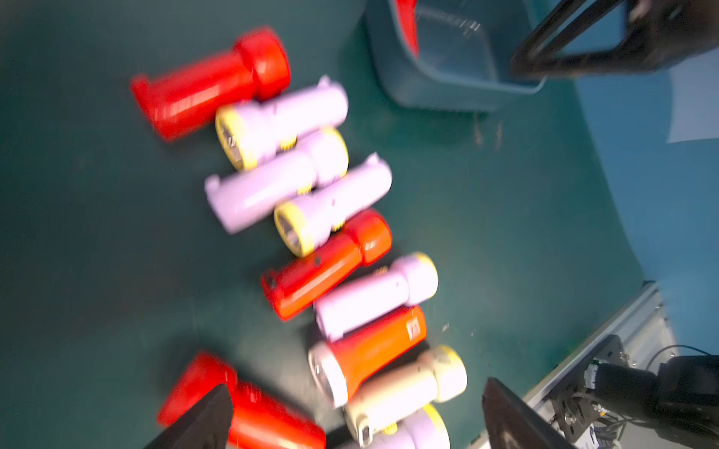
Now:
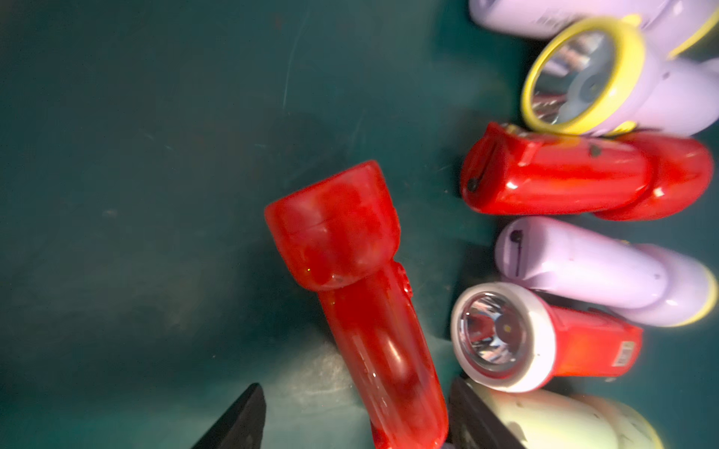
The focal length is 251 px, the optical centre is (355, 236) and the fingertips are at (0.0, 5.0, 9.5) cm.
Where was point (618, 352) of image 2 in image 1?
[408, 331]
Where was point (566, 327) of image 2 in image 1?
[357, 349]
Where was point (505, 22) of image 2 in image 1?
[242, 224]
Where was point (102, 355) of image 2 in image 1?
out of view
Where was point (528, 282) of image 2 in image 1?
[329, 337]
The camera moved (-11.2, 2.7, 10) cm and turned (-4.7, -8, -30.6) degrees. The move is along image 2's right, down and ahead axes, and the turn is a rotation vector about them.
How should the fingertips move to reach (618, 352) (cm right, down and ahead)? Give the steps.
Same point in image 1: (408, 331)
Lens distortion: small
With the camera's turn undone = (408, 331) rotated by (4.7, 8, 30.6) degrees = (391, 334)
Shift in x = 391 − 618 = -227 px
Pixels from centre = 391 − 355 = 36 px
Depth = (focal length × move right − pixels from centre × move ahead) / shift = (251 × (-11.2) − 36 × 10) / (-227) = (-2811.2 − 360) / (-227) = -3171.2 / (-227) = 14.0 cm
Right of the camera ≈ 14.8 cm
Down from the camera ≈ 6.1 cm
Offset = (right, down, depth) − fingertips = (14.8, 6.1, 14.0) − (0.0, 5.0, 9.5) = (14.8, 1.1, 4.5) cm
Would closing now pinch that exact spot? no
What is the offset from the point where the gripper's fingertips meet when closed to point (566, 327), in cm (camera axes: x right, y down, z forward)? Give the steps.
Same point in image 1: (357, 349)
Lens distortion: small
With the camera's turn undone = (357, 349) rotated by (4.7, 8, 30.6) degrees = (339, 320)
Shift in x = 339 − 566 = -227 px
Pixels from centre = 339 − 355 = -16 px
Depth = (focal length × move right − pixels from centre × move ahead) / shift = (251 × (-11.2) − (-16) × 10) / (-227) = (-2811.2 − (-160)) / (-227) = -2651.2 / (-227) = 11.7 cm
Right of the camera ≈ 9.9 cm
Down from the camera ≈ 4.0 cm
Offset = (right, down, depth) − fingertips = (9.9, 4.0, 11.7) − (0.0, 5.0, 9.5) = (9.9, -1.0, 2.2) cm
Would closing now pinch that exact spot? no
